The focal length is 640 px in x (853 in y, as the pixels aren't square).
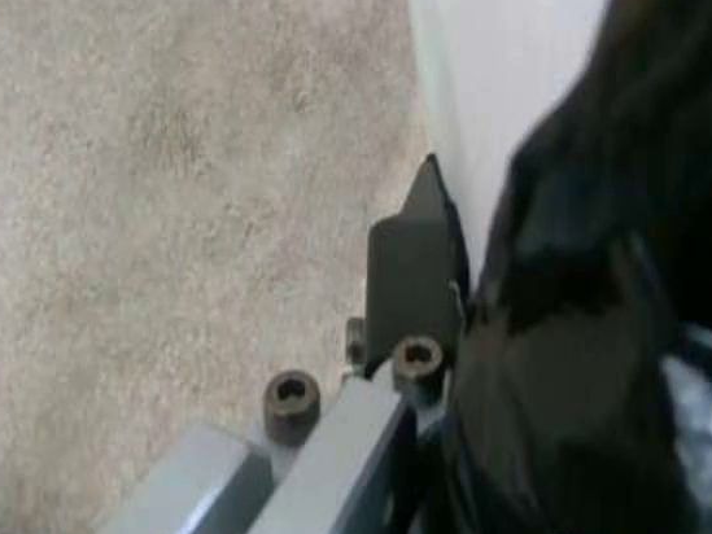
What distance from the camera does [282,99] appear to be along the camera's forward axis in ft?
1.291

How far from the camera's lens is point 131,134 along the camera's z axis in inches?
13.88

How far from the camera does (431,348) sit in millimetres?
102

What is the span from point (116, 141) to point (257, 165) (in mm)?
82

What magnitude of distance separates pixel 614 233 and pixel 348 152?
14.67 inches

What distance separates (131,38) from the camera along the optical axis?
0.344 metres

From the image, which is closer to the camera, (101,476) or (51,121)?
(51,121)

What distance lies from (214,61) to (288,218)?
87 mm

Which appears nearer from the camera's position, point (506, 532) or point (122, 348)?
point (506, 532)

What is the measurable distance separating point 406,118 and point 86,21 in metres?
0.210

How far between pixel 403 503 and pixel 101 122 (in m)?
0.304

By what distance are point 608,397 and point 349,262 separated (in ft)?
1.247

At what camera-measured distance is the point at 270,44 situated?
38.4 cm

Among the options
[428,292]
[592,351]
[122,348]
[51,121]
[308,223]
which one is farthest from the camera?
[308,223]

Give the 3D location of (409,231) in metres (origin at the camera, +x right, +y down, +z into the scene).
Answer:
(0.010, -0.005, 0.121)

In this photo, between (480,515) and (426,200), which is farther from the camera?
(426,200)

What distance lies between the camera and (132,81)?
0.348 m

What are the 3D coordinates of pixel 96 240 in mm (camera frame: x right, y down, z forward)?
(-140, -11, 354)

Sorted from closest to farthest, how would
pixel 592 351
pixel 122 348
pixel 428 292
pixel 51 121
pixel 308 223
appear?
pixel 592 351, pixel 428 292, pixel 51 121, pixel 122 348, pixel 308 223

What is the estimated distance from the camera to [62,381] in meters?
0.358

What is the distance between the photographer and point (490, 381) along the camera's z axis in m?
0.073

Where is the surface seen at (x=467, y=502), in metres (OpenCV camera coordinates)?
(0.014, 0.021, 0.078)

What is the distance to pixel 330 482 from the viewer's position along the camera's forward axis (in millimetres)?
77
